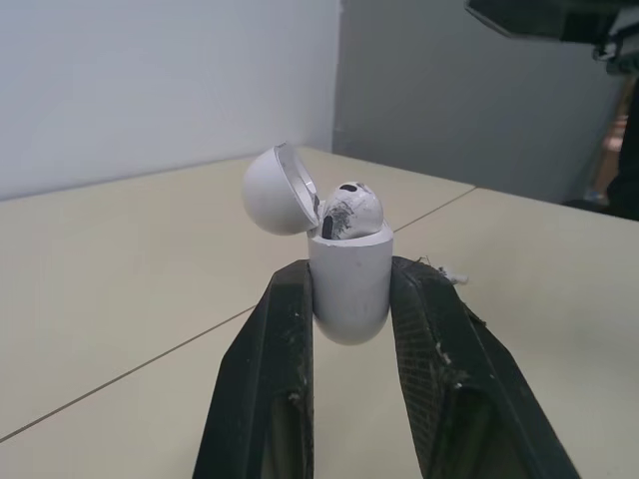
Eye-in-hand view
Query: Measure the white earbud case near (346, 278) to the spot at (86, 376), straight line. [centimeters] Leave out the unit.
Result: 22.6
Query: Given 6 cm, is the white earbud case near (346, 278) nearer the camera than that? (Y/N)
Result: N
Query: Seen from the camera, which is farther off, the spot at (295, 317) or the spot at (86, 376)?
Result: spot at (86, 376)
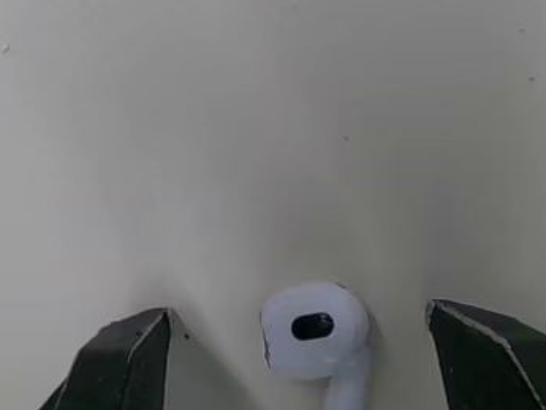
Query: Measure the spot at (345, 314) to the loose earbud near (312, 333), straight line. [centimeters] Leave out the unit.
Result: 0.6
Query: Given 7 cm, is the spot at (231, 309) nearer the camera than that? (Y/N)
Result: N
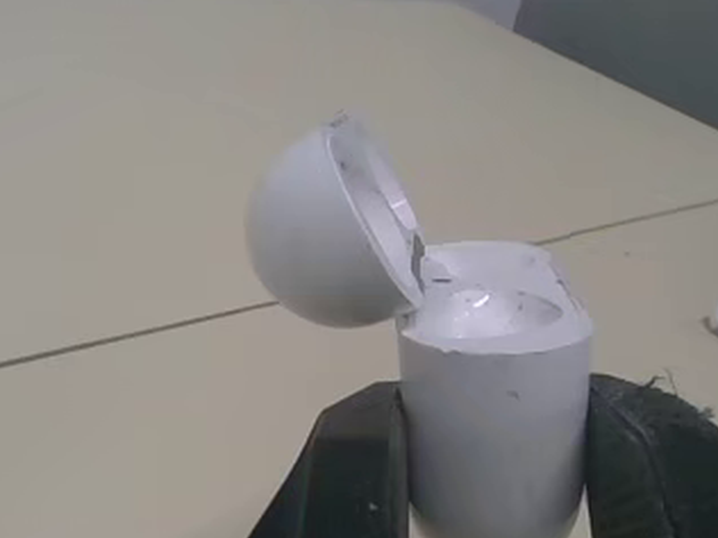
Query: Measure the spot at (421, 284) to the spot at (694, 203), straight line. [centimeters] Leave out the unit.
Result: 48.8
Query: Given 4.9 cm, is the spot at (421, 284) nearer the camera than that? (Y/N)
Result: N
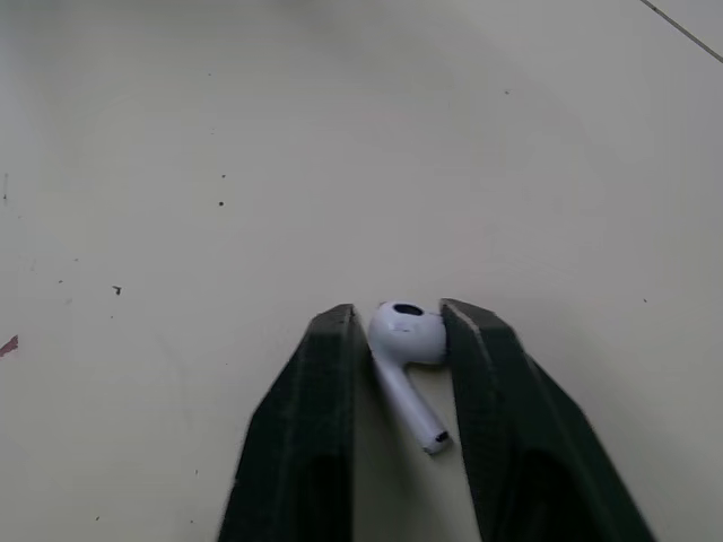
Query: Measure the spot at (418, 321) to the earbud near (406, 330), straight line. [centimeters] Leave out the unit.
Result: 0.3
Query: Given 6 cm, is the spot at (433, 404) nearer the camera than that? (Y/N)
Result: N
